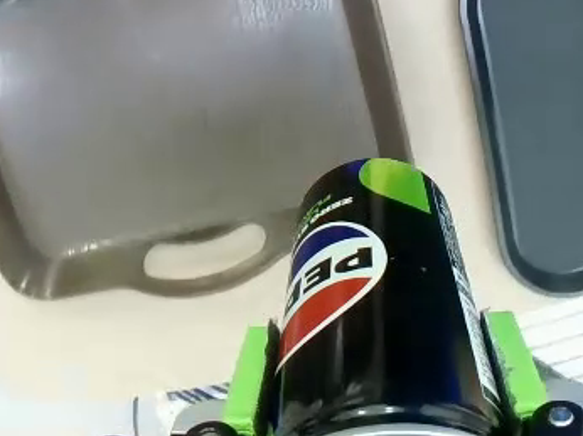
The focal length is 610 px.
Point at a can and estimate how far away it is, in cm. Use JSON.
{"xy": [388, 418], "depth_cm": 10.6}
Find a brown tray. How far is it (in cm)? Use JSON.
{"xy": [164, 103], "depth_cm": 36.0}
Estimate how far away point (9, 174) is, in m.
0.37
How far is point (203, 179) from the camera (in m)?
0.38
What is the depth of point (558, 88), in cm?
37.8
